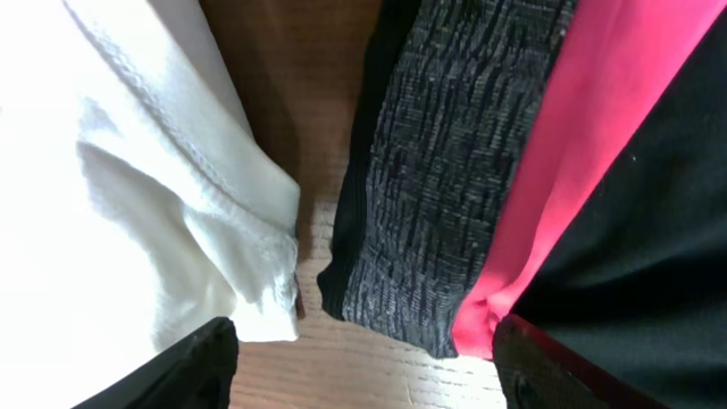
Along the camera's viewing axis, the white garment at (x=125, y=170) is 8.1 cm out.
Between point (x=563, y=331) and point (x=183, y=190), the nearer to the camera turns out to be point (x=183, y=190).
Looking through the camera, point (x=316, y=172) is about 12.4 cm away.
The distance of point (x=620, y=26) from the white garment at (x=125, y=170) is about 11.2 cm.
In camera coordinates, point (x=298, y=310) has a depth of 14.9 cm.
The camera sees point (x=218, y=322) at a depth of 9.1 cm.
From where the picture was taken, point (x=100, y=282) is about 8.4 cm away.
Relative to the camera, point (x=620, y=26) sits at a depth of 7.8 cm.
